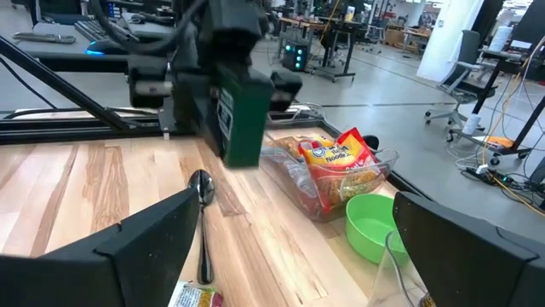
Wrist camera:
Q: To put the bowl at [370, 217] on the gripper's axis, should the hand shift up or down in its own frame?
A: Down.
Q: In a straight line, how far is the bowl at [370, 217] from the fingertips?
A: About 38.9 cm.
